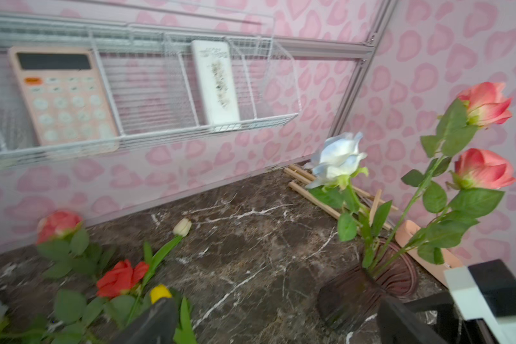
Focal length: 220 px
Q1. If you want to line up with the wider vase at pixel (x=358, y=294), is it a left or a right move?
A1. right

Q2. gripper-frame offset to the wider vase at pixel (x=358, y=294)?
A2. 0.146 m right; 0.242 m down; 0.196 m forward

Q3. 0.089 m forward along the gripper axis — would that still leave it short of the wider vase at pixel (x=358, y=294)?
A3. yes

